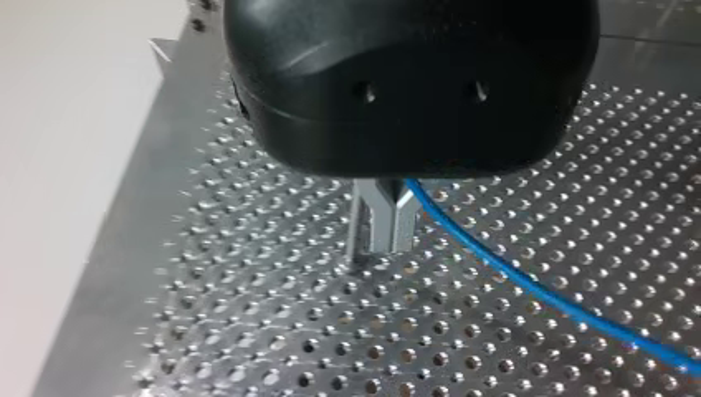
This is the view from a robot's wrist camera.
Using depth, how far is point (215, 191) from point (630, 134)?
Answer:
33.2 centimeters
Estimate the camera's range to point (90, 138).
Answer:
39.5 centimeters
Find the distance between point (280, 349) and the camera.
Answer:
30.6 centimeters
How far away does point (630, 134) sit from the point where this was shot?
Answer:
41.1 centimeters
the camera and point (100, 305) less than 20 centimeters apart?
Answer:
no
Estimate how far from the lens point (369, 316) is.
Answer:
31.9 centimeters
